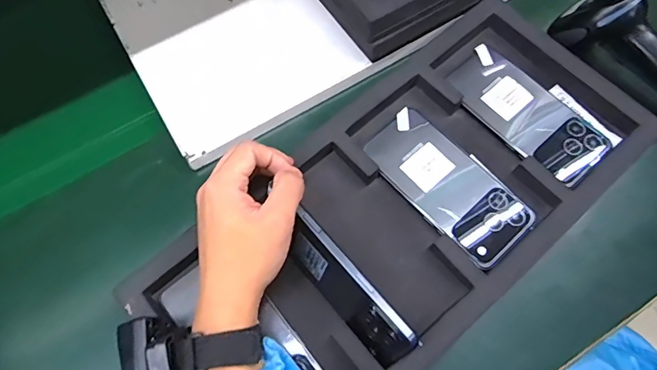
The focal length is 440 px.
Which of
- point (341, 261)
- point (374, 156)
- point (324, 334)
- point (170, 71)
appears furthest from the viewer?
point (170, 71)

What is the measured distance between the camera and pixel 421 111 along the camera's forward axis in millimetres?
455

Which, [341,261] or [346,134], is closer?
[341,261]

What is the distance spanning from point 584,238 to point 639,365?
21.3 cm

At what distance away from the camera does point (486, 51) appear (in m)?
0.475

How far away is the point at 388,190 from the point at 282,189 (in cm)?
13.2

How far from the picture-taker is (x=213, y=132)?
0.447 m

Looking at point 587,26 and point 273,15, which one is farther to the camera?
point 273,15

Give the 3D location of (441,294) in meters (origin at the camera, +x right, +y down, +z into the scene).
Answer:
(0.096, 0.093, 0.377)

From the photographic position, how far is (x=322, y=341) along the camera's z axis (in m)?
0.374

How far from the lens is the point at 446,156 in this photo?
43.4 cm

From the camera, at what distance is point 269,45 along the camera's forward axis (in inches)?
19.66

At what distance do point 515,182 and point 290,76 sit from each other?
25.7 cm

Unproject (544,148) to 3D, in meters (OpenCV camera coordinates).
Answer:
(0.210, -0.035, 0.432)

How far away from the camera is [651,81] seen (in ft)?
1.447

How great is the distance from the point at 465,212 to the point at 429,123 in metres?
0.098

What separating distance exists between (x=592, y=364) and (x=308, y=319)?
334 mm

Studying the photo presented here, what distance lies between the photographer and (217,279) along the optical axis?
0.316 metres

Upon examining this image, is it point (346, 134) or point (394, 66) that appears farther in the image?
point (394, 66)

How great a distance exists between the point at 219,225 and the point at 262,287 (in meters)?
0.055

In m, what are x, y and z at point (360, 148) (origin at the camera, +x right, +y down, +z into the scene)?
(0.031, -0.035, 0.427)

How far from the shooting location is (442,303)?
373 millimetres

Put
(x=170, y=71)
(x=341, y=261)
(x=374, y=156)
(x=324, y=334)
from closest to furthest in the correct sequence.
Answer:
(x=341, y=261) → (x=324, y=334) → (x=374, y=156) → (x=170, y=71)
